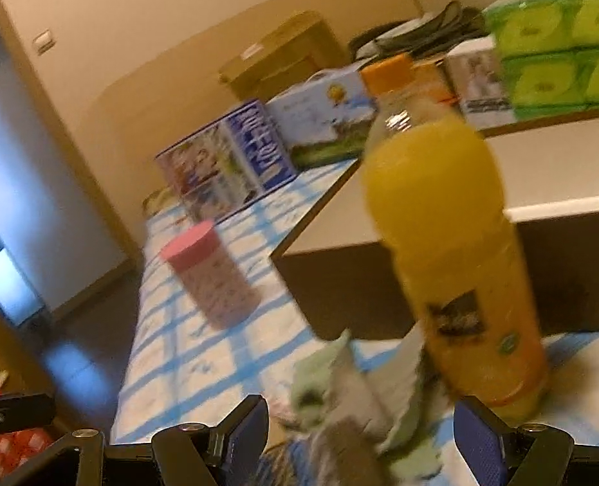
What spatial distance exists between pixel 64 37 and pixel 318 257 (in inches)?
71.18

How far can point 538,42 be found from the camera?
603 mm

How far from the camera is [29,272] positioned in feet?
9.808

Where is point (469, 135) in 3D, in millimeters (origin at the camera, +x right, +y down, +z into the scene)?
(98, -65, 266)

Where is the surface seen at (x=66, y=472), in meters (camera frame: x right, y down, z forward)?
(-0.046, 0.042, 0.076)

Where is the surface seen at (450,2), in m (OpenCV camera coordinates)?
(0.524, -0.907, 1.562)

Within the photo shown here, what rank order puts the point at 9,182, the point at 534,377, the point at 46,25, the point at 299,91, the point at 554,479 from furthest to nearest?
the point at 9,182 → the point at 46,25 → the point at 299,91 → the point at 534,377 → the point at 554,479

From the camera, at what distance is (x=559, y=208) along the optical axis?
13.02 inches

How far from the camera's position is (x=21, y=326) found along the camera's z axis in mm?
3102

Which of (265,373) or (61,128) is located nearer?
(265,373)

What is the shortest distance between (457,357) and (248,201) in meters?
0.915

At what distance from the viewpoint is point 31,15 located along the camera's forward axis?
162.5 centimetres

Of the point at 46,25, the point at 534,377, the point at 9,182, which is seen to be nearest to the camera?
the point at 534,377

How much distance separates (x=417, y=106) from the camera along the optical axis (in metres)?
0.272

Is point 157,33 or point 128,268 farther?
point 128,268

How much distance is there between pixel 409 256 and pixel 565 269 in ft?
0.484

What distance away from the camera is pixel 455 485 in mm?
303

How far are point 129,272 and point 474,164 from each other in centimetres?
309.6

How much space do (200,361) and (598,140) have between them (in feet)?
1.840

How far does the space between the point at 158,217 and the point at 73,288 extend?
6.398 feet

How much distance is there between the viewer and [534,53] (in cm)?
61.9

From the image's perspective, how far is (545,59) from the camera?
0.609m

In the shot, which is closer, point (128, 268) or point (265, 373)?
point (265, 373)
